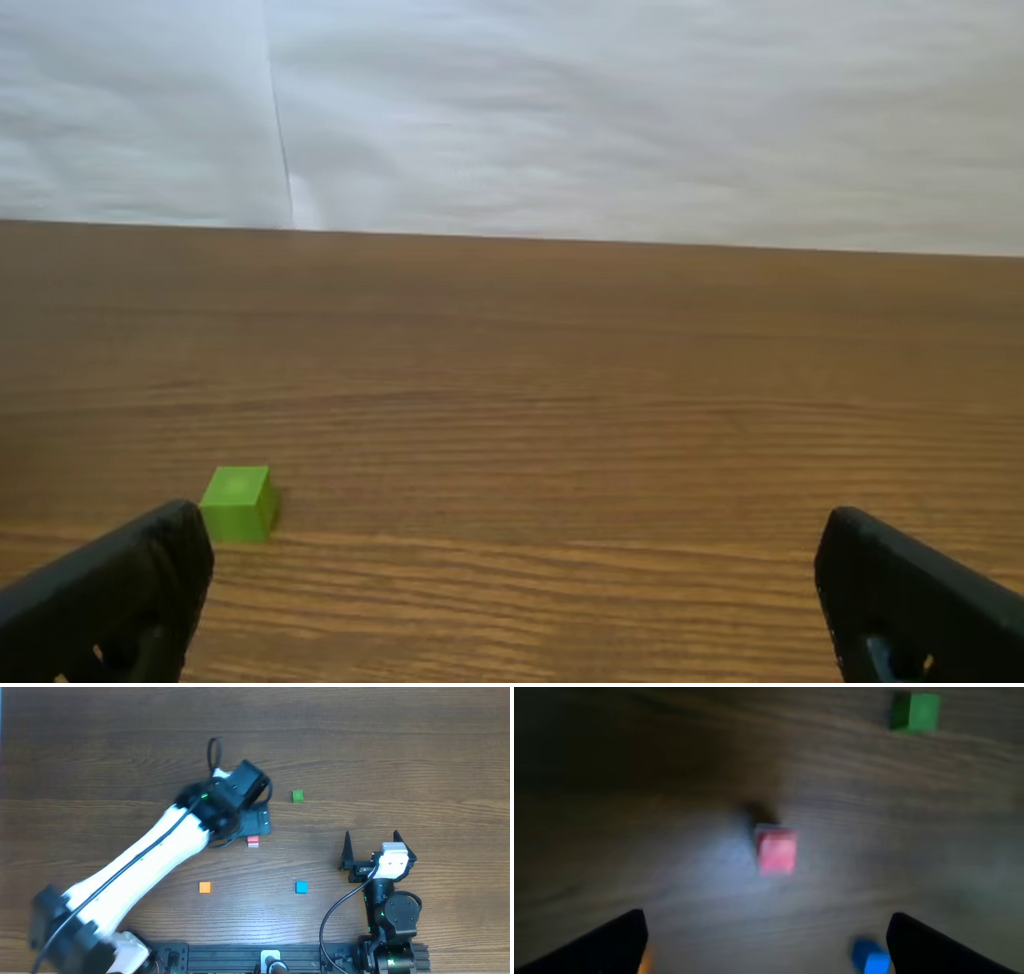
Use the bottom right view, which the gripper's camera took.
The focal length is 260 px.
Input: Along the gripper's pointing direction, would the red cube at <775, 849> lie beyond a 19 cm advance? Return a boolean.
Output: false
